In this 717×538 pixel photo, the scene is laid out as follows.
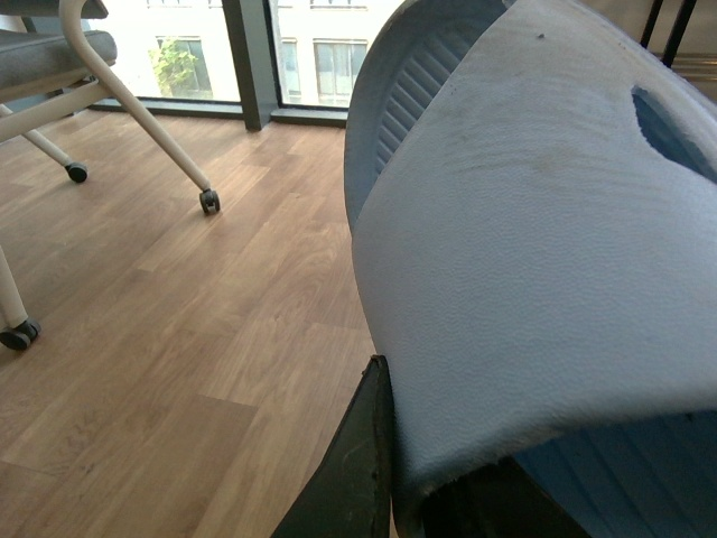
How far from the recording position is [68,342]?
2.621 ft

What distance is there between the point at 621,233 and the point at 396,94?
95mm

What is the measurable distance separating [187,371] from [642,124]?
0.75 m

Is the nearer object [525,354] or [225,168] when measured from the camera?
[525,354]

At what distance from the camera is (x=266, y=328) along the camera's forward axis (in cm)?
79.5

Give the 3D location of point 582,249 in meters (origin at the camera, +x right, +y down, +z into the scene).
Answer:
(0.032, -0.004, 0.064)

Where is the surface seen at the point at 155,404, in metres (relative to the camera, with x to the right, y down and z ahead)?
(-0.311, 0.198, 0.681)

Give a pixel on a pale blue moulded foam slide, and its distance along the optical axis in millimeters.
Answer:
(537, 246), 67 millimeters

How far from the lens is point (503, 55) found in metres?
0.09

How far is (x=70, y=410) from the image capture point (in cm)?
67.9

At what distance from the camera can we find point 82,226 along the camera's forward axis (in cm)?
115.2

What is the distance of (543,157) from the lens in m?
0.07

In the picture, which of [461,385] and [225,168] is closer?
[461,385]

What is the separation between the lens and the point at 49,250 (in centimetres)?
106.1

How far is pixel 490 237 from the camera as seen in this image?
2.82 inches

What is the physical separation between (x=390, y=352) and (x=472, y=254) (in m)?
0.03

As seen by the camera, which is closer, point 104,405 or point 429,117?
point 429,117

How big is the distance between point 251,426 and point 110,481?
19.2 centimetres

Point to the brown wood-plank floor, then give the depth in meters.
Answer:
[167,337], 0.791 meters
